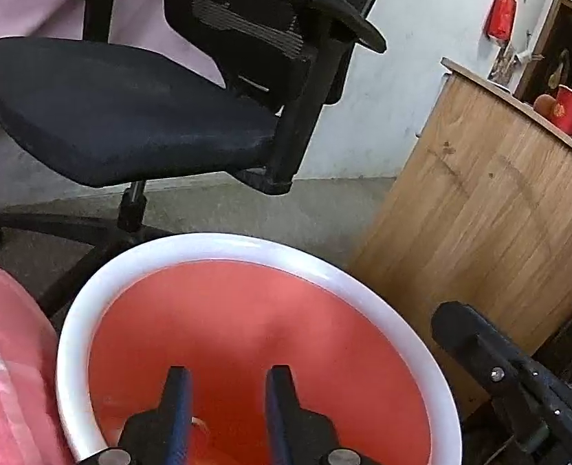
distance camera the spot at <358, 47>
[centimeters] 161.0 centimeters
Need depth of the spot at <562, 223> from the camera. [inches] 23.1 inches
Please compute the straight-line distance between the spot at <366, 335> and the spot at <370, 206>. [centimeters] 167.7 centimeters
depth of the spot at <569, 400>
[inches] 5.6 inches
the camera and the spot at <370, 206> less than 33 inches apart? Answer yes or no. No
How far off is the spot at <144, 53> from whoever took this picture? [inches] 29.8 inches
